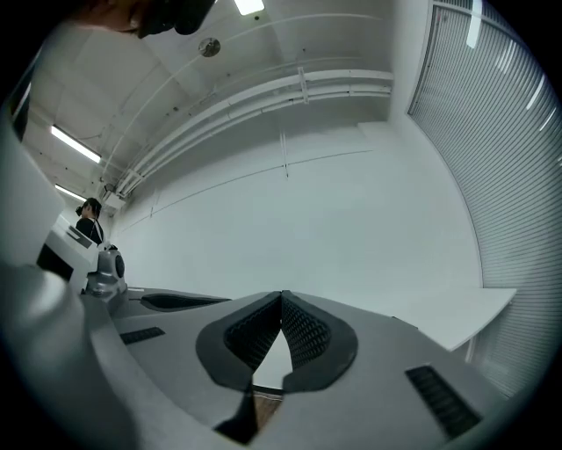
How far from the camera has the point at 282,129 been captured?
4.785ft

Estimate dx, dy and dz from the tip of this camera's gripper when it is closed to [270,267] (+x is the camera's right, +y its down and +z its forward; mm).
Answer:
(-75, 278, 889)

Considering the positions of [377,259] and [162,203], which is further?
[162,203]

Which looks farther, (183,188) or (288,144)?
(183,188)

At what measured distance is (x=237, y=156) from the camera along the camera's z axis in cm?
151.2

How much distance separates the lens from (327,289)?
843 mm

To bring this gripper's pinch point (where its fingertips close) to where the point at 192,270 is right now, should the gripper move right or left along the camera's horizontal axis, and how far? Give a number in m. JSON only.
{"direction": "left", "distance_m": 0.918}

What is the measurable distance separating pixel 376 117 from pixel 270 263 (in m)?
2.088

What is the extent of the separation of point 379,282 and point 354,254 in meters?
0.274

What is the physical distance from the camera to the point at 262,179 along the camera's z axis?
1270 millimetres

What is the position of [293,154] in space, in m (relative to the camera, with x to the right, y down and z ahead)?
(0.126, -0.730, 1.270)

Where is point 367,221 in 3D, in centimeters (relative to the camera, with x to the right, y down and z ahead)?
(64.7, -2.2, 89.7)

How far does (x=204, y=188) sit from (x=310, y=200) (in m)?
1.306

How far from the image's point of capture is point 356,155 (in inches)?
42.57

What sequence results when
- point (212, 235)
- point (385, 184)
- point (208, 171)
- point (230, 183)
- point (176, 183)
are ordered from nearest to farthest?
point (385, 184) < point (212, 235) < point (230, 183) < point (208, 171) < point (176, 183)

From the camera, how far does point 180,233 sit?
1398 mm

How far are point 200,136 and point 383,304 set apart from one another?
2430 mm

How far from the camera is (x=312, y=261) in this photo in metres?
0.928

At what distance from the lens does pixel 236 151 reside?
1547 millimetres

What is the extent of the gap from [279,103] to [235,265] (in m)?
1.641

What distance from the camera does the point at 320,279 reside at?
877 millimetres

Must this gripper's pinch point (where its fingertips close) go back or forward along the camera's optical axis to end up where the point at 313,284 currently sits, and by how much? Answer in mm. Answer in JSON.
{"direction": "forward", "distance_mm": 773}

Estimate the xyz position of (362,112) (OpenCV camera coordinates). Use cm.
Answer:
(104.2, -144.7, 124.9)

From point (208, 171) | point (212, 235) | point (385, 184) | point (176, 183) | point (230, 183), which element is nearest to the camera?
point (385, 184)

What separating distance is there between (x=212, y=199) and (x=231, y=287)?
97.6 cm

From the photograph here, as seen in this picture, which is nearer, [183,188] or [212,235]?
[212,235]

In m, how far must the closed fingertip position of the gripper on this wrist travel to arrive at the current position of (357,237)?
0.963
